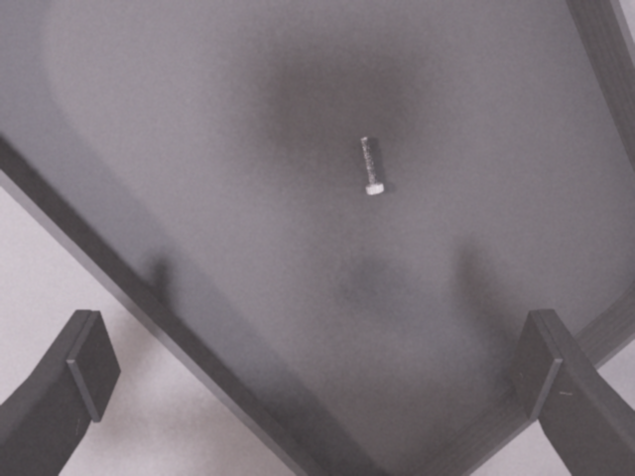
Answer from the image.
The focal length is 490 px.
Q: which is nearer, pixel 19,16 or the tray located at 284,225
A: Pixel 19,16
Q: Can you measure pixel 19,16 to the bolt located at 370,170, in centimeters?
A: 13.5 centimeters
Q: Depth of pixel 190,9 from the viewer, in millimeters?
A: 173 millimeters
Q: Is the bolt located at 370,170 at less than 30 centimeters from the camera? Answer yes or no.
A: Yes
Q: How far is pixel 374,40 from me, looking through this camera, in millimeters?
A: 193 millimeters
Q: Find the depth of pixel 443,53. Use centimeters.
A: 20.2 centimeters
